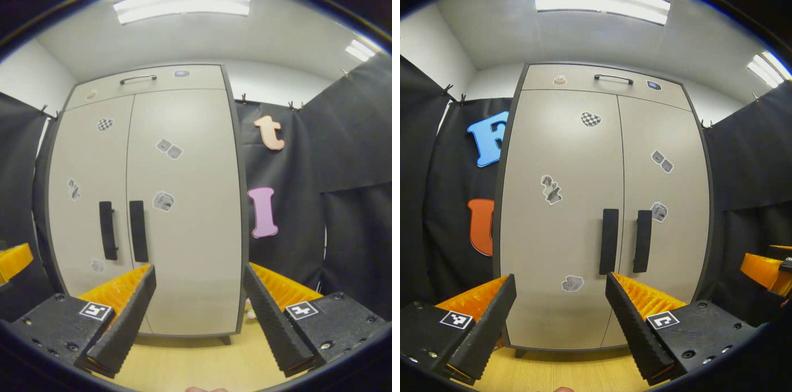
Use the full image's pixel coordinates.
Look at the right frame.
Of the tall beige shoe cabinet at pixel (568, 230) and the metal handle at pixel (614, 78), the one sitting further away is the metal handle.
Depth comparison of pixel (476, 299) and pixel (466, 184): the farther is pixel (466, 184).
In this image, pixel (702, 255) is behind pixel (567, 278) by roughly 6cm.
